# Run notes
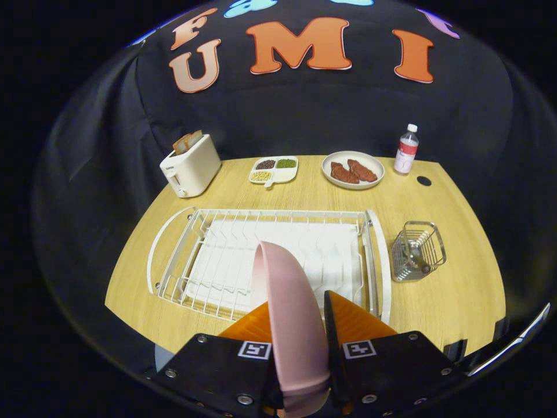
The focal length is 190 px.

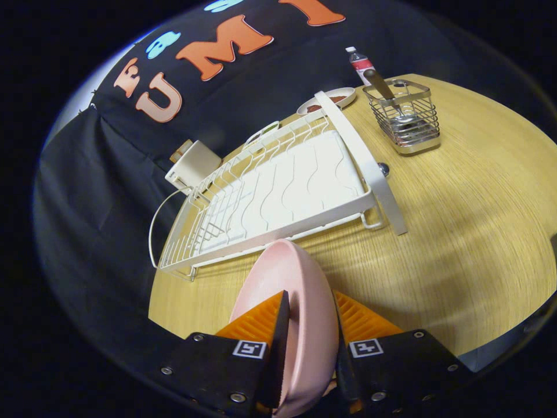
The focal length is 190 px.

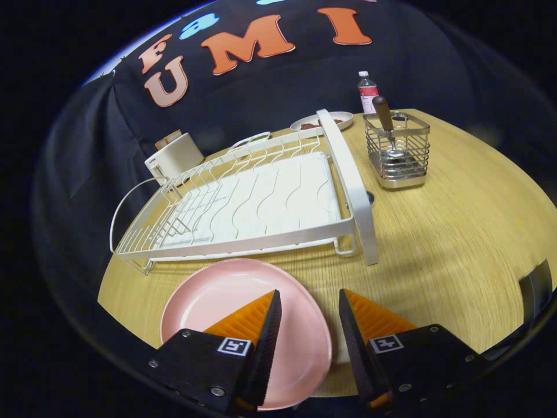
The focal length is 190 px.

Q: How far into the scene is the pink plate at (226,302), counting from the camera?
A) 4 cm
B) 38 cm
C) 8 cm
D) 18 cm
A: D
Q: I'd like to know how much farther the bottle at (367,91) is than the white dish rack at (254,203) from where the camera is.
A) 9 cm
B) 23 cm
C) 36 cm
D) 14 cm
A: A
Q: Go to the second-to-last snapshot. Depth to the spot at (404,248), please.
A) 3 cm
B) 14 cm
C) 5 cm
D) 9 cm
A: B
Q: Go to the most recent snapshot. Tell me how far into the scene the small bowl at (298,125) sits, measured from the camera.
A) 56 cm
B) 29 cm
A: A
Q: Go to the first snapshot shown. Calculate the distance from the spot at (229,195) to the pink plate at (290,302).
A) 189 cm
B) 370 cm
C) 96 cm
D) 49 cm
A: D
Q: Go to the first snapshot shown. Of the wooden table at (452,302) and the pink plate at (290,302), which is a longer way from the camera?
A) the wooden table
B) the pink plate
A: A
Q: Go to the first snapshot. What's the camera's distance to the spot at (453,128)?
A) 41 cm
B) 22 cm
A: A
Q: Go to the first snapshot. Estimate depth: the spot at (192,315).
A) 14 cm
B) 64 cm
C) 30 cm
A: C
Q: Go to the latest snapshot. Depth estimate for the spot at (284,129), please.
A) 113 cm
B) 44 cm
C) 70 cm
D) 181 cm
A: C
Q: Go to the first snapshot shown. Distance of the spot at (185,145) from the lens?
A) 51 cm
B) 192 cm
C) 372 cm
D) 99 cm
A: A
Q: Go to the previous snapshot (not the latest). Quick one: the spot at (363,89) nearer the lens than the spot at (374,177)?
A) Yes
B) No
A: B
